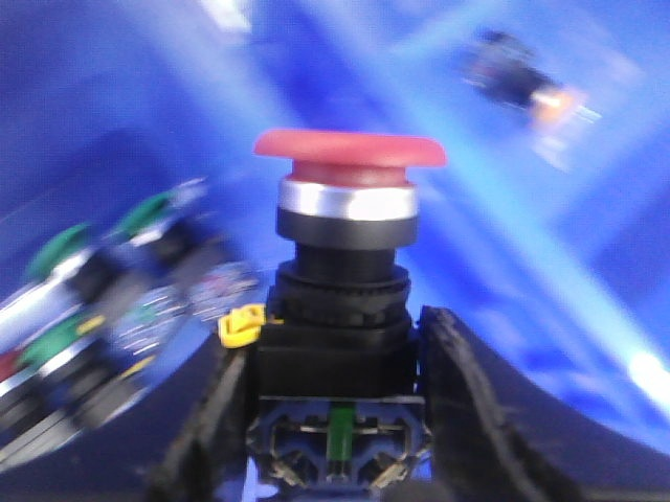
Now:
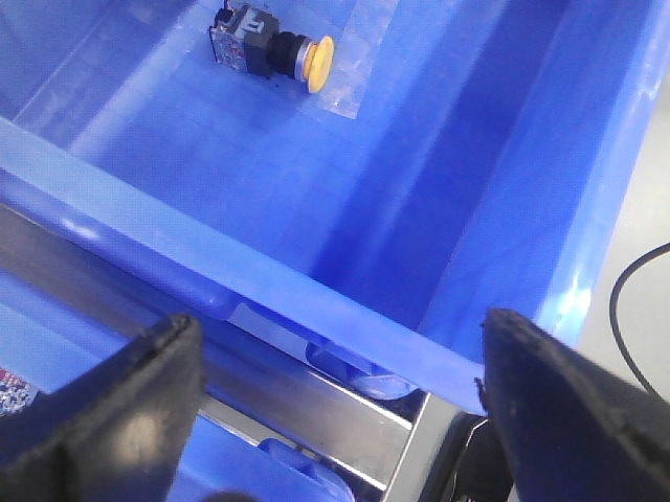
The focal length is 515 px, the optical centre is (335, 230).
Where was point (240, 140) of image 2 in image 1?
hidden
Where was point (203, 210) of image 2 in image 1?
hidden
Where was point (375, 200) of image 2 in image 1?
hidden
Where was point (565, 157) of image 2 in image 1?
out of view
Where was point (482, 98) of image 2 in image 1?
out of view
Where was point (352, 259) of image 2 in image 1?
hidden
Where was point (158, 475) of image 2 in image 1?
on the gripper
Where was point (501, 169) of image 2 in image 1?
out of view
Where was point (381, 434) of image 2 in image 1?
hidden
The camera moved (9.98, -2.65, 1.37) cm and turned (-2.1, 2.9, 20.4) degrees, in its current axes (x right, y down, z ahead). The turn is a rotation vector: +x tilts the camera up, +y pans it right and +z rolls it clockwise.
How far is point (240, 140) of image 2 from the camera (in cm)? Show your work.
Same point in image 1: hidden, so can't triangulate
Estimated depth ~ 34.8 cm
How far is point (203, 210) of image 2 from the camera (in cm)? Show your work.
Same point in image 1: hidden, so can't triangulate
Estimated depth ~ 32.8 cm
